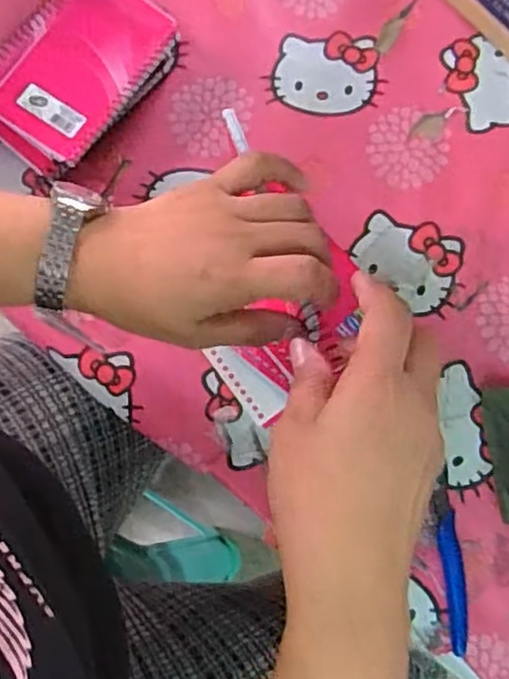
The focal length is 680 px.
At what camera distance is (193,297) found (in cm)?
33.1

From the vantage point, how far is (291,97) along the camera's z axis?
1.798 feet

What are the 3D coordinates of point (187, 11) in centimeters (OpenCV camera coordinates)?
(-5.4, -26.2, 56.6)

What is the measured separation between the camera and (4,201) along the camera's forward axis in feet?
1.121

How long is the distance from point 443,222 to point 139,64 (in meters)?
0.253

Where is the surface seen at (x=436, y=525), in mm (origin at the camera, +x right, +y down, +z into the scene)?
(126, 129, 465)

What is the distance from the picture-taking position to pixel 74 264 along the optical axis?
1.106 ft

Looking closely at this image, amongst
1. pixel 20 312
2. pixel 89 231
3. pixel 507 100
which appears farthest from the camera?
pixel 507 100

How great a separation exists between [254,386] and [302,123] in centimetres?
22.8

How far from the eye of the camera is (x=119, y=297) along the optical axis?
33.8cm

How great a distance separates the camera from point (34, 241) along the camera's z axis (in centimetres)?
33.5

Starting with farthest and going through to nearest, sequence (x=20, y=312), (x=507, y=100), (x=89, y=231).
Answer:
(x=507, y=100) → (x=20, y=312) → (x=89, y=231)

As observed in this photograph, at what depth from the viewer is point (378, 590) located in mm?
255

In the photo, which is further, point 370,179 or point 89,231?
point 370,179

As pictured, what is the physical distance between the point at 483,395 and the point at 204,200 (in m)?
0.253

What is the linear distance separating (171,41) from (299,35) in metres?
0.109

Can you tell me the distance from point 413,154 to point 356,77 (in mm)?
78

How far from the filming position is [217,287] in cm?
32.9

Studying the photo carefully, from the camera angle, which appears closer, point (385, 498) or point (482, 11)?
point (385, 498)

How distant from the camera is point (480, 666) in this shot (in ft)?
1.438

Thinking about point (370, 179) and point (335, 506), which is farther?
point (370, 179)

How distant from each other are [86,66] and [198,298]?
0.265m

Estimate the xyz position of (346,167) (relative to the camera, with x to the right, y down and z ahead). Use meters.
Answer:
(0.069, -0.129, 0.529)
